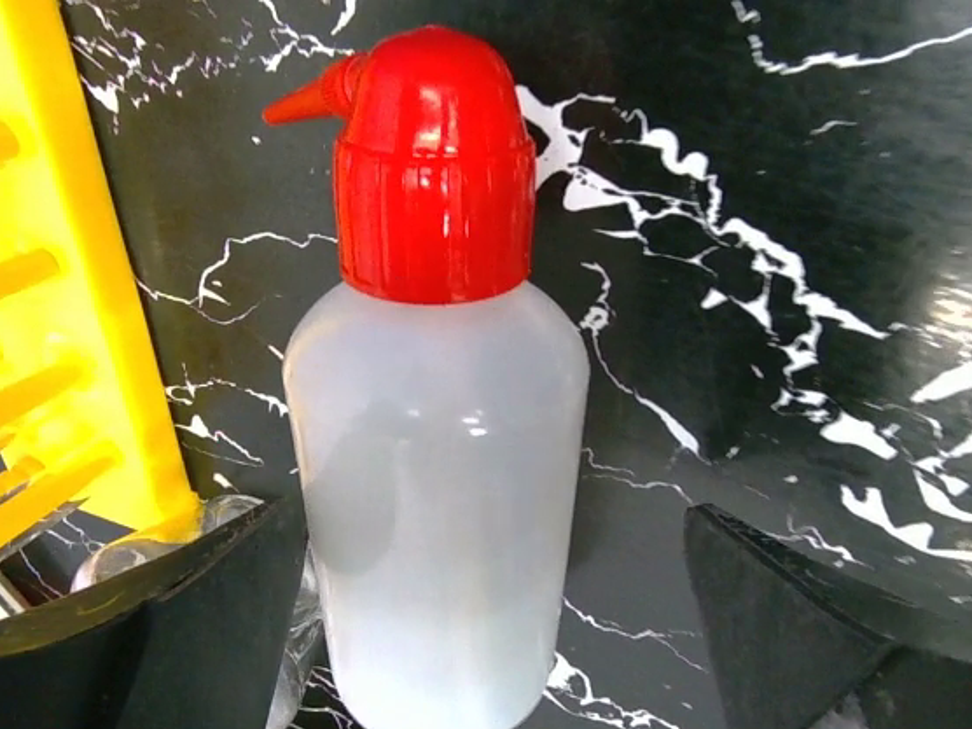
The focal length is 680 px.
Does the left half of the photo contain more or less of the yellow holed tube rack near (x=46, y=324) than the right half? More
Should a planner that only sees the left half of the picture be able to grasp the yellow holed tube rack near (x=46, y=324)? Yes
